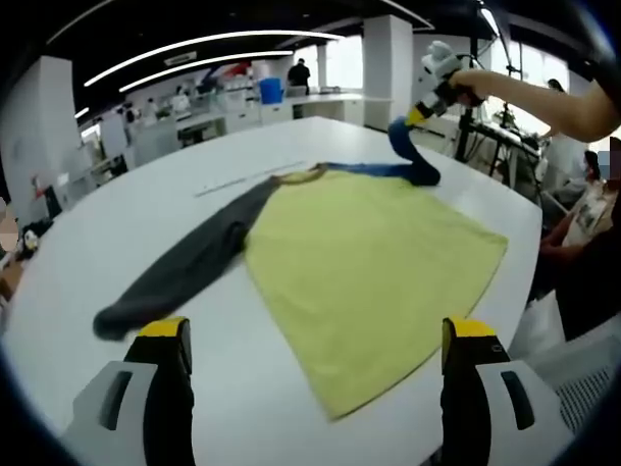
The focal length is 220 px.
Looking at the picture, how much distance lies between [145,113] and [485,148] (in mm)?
7385

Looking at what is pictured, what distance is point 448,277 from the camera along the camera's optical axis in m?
0.232

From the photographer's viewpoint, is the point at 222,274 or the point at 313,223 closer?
the point at 222,274

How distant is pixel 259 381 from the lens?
0.157 meters

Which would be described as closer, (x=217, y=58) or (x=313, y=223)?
(x=313, y=223)

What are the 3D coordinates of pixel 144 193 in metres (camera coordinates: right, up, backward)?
(-0.491, 0.115, -0.493)

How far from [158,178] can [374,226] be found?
667 millimetres

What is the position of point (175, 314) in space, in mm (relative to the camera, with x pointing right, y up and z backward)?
(-160, -97, -209)

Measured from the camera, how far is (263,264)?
27.0cm

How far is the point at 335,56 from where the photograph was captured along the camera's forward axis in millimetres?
4532

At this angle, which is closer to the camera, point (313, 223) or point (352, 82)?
point (313, 223)

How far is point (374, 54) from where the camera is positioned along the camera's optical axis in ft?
10.494

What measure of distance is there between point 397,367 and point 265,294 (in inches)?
6.28

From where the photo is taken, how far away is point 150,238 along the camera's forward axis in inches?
12.85

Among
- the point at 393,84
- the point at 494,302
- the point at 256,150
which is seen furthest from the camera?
the point at 393,84

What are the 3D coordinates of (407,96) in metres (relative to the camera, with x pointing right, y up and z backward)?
(2.013, 2.848, -3.537)

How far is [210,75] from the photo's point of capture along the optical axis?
462.5 centimetres

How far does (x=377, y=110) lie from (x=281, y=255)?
4.351 metres

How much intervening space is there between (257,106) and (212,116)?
0.519 meters

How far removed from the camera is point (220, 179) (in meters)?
0.491

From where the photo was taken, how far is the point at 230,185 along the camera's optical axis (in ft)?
1.524

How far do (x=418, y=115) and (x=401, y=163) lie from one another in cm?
20.2

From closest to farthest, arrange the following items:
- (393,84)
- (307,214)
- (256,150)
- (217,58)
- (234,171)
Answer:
(307,214) → (234,171) → (256,150) → (393,84) → (217,58)
